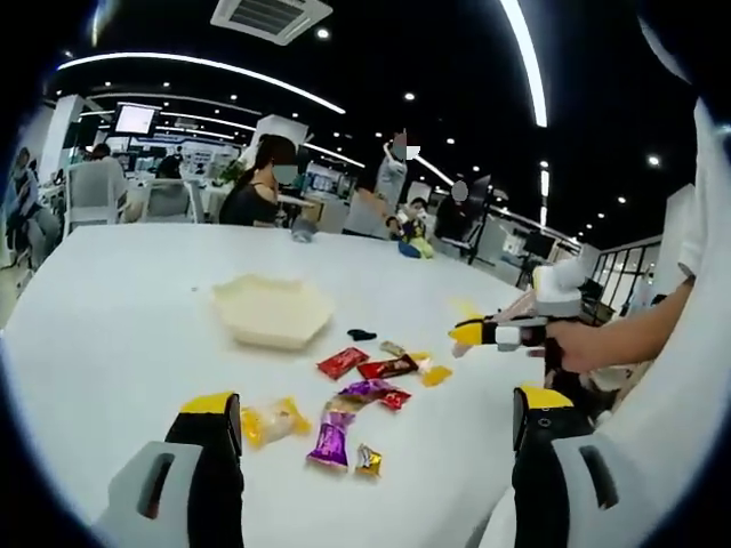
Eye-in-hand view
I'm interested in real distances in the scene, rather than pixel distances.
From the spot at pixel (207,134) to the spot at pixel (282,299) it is 645.7cm.
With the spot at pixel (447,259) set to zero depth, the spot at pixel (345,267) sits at -90.1cm.
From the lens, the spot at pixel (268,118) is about 429.2cm away.
